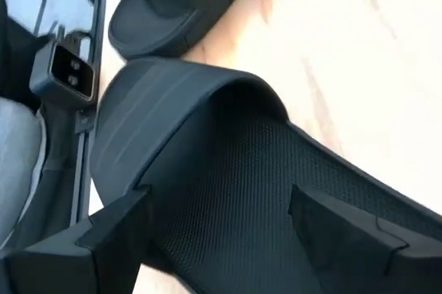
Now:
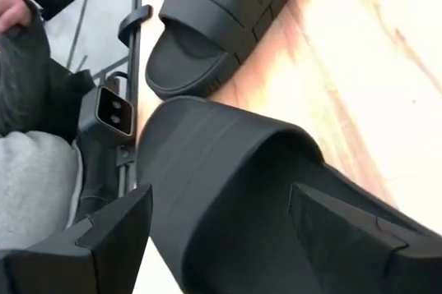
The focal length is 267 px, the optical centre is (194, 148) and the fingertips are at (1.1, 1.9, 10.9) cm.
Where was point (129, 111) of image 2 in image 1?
[90, 74]
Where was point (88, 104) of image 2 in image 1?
[41, 61]
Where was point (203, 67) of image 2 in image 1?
[171, 26]
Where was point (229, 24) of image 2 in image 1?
out of view
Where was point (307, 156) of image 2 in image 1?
[269, 112]
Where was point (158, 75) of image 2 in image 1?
[122, 33]
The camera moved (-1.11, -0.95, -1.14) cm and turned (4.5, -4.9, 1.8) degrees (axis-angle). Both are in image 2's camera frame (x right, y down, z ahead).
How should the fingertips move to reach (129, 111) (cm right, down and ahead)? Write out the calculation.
Match in image 1: (90, 74)
Lens distortion: small
Without the rotation = (90, 74) rotated by (-4.5, 4.9, -1.8) degrees = (115, 101)
Parallax in x = 115 − 129 = -14 px
Pixels from centre = 115 − 194 = -79 px
Depth = (focal length × move right − pixels from centre × move ahead) / parallax = (267 × (-1.11) − (-79) × (-1.14)) / (-14) = (-296.37 − 90.06) / (-14) = -386.43 / (-14) = 27.6 cm
Right of the camera = (x − centre x) × depth / focal length = (129 − 194) × 27.6 / 267 = -6.7 cm
Down from the camera = (y − centre y) × depth / focal length = (111 − 148) × 27.6 / 267 = -3.8 cm
From the fingertips = (right, down, depth) − fingertips = (-6.7, -3.8, 27.6) − (1.1, 1.9, 10.9) = (-7.8, -5.7, 16.7) cm
Is that point where the fingertips would close? no
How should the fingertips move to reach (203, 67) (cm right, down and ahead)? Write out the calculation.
Match in image 1: (171, 26)
Lens distortion: small
Without the rotation = (171, 26) rotated by (-4.5, 4.9, -1.8) degrees = (191, 51)
Parallax in y = 51 − 67 = -16 px
Pixels from centre = 51 − 148 = -97 px
Depth = (focal length × move down − pixels from centre × move ahead) / parallax = (267 × (-0.95) − (-97) × (-1.14)) / (-16) = (-253.65 − 110.58) / (-16) = -364.23 / (-16) = 22.8 cm
Right of the camera = (x − centre x) × depth / focal length = (203 − 194) × 22.8 / 267 = 0.8 cm
Down from the camera = (y − centre y) × depth / focal length = (67 − 148) × 22.8 / 267 = -6.9 cm
From the fingertips = (right, down, depth) − fingertips = (0.8, -6.9, 22.8) − (1.1, 1.9, 10.9) = (-0.3, -8.8, 11.9) cm
Is that point where the fingertips would close? no
